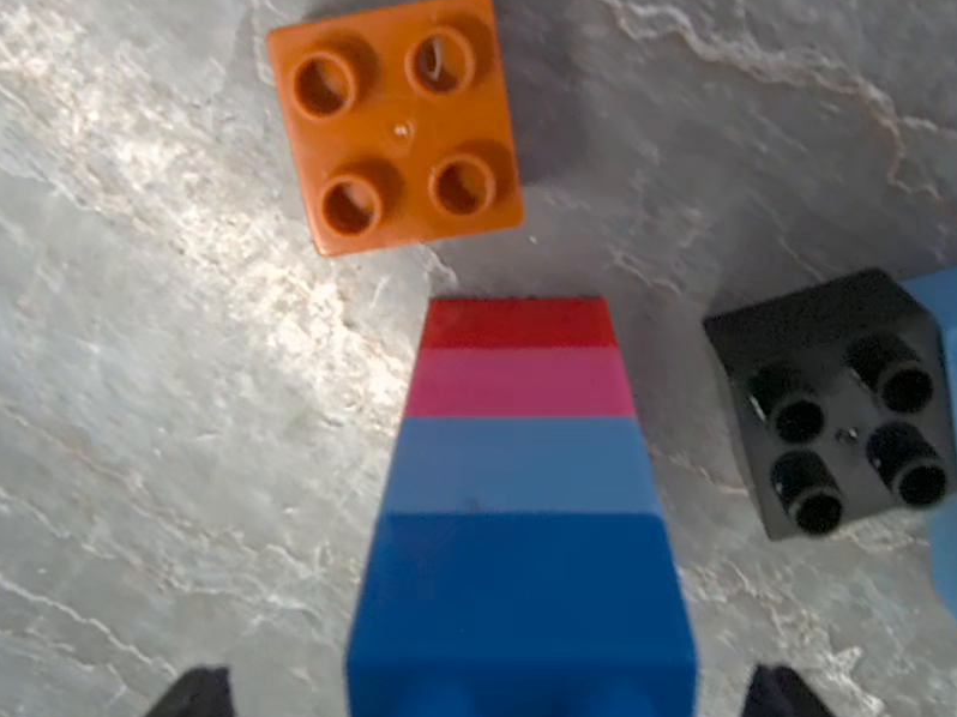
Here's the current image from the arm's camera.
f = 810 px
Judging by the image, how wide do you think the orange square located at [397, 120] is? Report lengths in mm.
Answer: 31
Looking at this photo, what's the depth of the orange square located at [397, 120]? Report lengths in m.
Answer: 0.113
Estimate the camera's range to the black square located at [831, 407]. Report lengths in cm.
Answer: 12.6
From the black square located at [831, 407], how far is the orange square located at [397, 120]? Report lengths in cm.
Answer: 7.9
